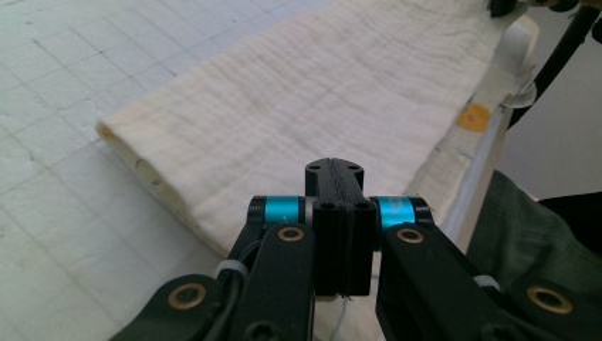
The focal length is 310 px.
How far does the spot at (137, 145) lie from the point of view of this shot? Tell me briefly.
It's roughly 141 millimetres from the lens.
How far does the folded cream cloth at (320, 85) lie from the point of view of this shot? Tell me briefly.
The depth is 206 millimetres.
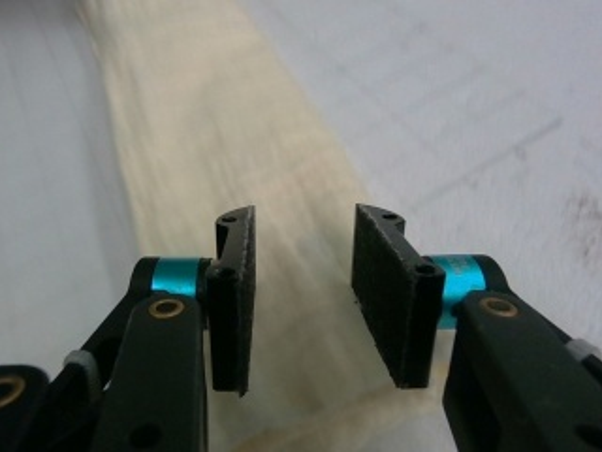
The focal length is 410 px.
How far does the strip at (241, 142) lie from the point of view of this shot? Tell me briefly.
It's roughly 173 millimetres from the lens.
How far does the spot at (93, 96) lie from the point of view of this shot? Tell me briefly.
The depth is 198 millimetres.
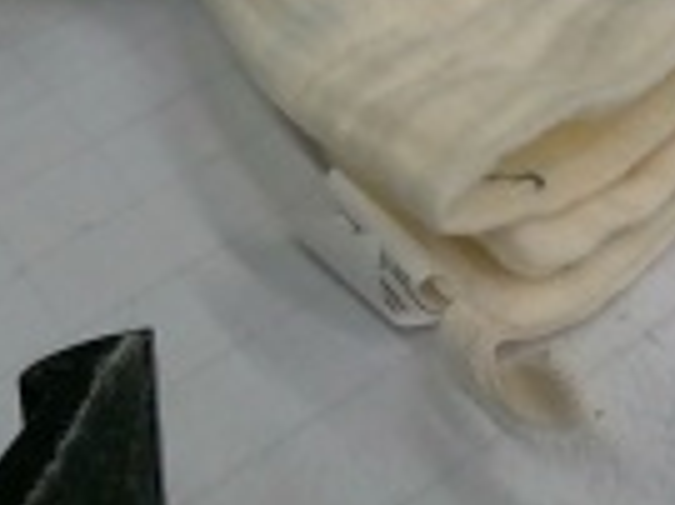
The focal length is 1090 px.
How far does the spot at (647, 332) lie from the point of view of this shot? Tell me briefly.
It's roughly 166 millimetres from the lens.
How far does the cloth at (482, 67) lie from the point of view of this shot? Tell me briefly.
The depth is 176 millimetres.
